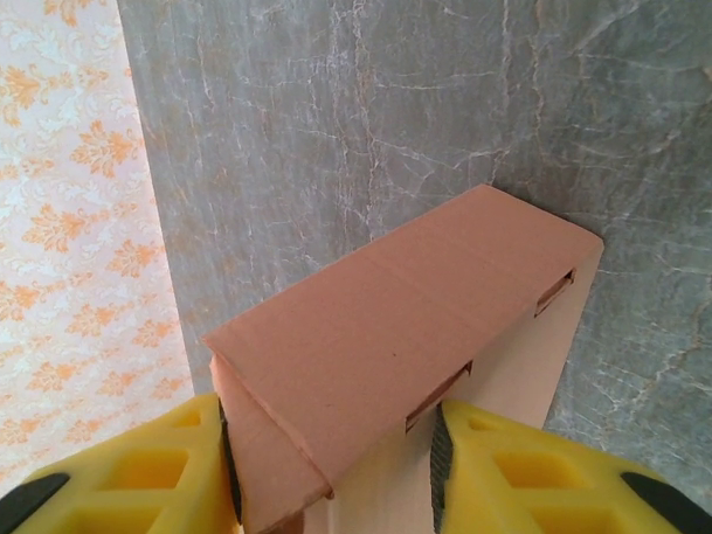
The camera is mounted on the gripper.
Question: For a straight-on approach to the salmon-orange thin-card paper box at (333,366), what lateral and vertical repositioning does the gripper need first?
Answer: 0.1 inches to the left; 0.6 inches up

